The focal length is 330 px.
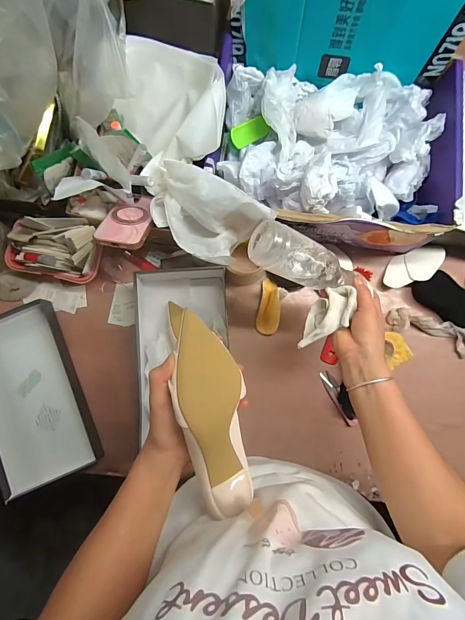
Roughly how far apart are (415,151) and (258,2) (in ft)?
1.109

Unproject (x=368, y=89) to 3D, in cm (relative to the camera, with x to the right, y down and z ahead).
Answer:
(22.2, -36.4, 53.8)

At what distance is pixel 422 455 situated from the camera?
0.377 metres

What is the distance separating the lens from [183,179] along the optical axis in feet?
1.676

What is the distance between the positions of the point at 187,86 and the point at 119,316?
1.359 ft

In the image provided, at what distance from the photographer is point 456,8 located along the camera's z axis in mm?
458

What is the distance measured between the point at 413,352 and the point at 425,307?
0.296 feet

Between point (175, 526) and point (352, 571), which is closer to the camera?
point (352, 571)

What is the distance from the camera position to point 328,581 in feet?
0.779

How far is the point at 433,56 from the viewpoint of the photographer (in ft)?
1.747

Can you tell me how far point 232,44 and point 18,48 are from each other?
1.081 feet

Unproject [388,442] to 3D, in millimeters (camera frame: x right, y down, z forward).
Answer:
(180, 151, 394)

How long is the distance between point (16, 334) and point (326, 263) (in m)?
0.568

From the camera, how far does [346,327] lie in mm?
449

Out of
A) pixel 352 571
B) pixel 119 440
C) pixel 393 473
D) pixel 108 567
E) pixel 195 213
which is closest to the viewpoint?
pixel 352 571

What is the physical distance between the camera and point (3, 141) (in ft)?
1.577

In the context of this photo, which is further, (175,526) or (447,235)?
(447,235)

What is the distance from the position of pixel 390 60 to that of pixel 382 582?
0.699 meters

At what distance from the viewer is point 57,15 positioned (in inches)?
18.59

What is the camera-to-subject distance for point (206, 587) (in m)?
0.242

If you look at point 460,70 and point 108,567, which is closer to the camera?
point 108,567

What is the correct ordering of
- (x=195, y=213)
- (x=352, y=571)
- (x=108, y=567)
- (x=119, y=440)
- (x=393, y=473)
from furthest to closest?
(x=119, y=440) → (x=195, y=213) → (x=393, y=473) → (x=108, y=567) → (x=352, y=571)

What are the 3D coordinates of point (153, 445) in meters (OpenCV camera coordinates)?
(-0.083, 0.141, 0.356)
